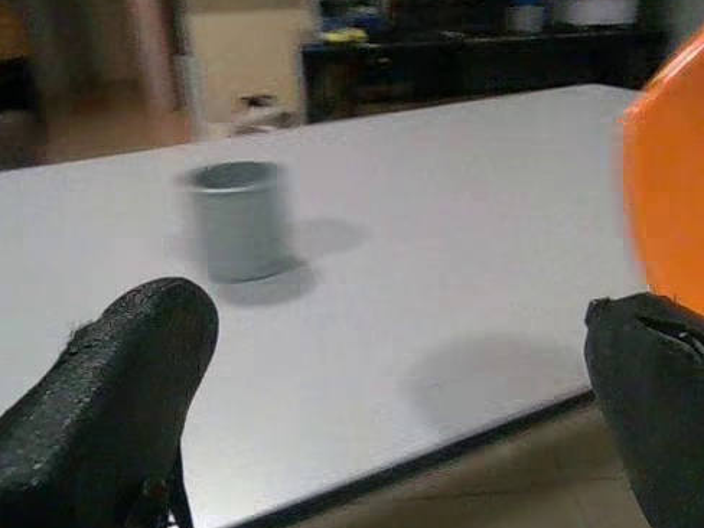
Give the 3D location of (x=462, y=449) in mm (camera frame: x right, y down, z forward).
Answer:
(53, 90, 287)

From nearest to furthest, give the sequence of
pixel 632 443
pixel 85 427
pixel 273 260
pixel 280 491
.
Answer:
pixel 85 427 < pixel 632 443 < pixel 280 491 < pixel 273 260

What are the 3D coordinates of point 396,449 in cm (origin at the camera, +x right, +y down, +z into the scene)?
(2.1, 8.9, 28.4)

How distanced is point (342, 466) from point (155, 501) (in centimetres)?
21.1

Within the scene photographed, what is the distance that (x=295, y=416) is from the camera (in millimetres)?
308

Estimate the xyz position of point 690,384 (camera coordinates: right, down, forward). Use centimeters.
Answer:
(4.2, 1.5, 7.2)

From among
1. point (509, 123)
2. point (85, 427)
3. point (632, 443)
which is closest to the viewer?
point (85, 427)

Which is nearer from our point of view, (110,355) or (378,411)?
(110,355)

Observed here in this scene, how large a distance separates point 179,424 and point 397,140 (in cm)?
76.7

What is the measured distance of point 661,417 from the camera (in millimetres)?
79

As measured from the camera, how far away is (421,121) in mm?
908

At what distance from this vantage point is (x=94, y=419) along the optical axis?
6.3 cm

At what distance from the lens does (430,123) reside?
89.6cm

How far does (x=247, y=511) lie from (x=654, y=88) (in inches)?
9.12

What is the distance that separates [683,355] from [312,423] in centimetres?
24.6

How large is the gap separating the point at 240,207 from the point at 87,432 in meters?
0.361

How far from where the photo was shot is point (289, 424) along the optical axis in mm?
302

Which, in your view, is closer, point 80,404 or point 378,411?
point 80,404

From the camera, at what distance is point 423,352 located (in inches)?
13.90

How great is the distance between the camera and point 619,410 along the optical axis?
90 mm

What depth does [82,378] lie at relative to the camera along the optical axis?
6.7cm

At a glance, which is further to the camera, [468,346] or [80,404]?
[468,346]
